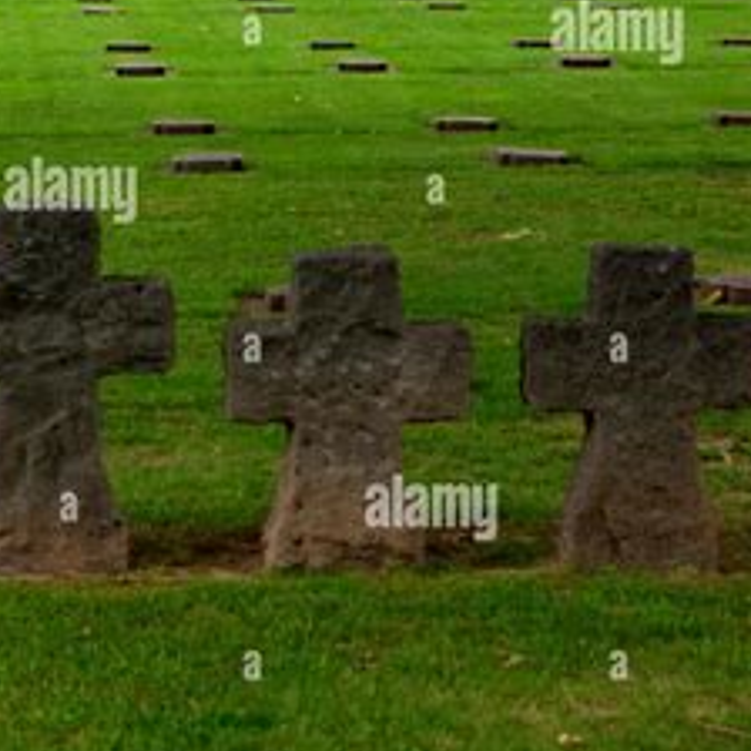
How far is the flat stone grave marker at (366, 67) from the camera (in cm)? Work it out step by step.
Edge pixels: (336, 66), (390, 66)
True span across the view ≈ 36.2 cm
Span in pixels = 390 - 336 = 54 px
Focal length ≈ 2810 px
Distance = focal length × true span / span in pixels = 2810 × 36.2 / 54 = 1883.7 cm
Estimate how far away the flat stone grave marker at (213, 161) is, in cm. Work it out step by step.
Edge pixels: (170, 163), (247, 163)
True span across the view ≈ 37.2 cm
Span in pixels = 247 - 170 = 77 px
Distance = focal length × true span / span in pixels = 2810 × 37.2 / 77 = 1357.6 cm
